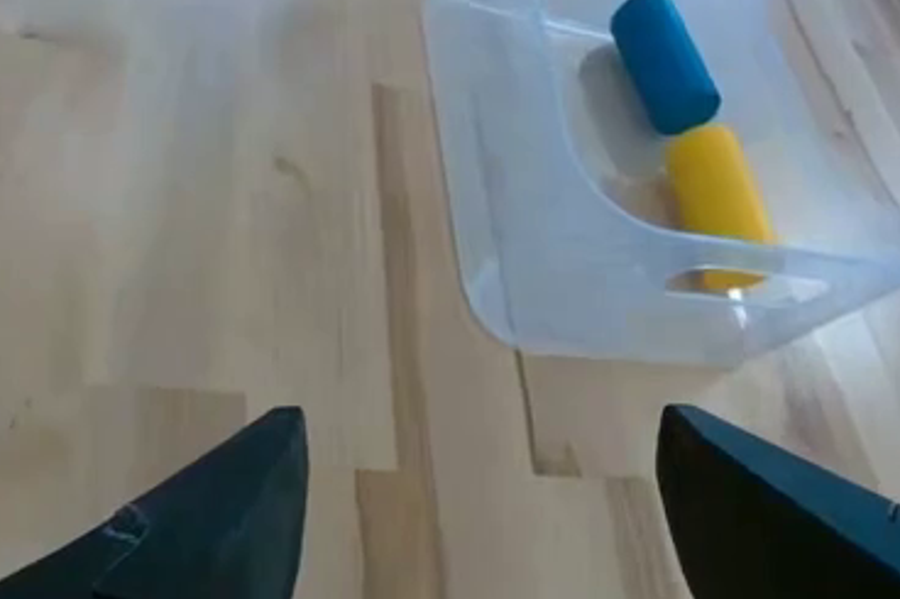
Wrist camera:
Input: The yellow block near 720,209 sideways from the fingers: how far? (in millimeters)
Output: 101 mm to the right
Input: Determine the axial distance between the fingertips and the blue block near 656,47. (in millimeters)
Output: roughly 262 mm
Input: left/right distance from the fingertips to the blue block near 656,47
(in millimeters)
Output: 86 mm to the right
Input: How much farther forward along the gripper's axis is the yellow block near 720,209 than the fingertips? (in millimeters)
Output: roughly 207 mm
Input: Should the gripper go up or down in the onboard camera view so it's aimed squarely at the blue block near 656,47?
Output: up
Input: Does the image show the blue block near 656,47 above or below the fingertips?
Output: above
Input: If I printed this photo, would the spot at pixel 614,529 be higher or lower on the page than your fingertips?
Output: lower
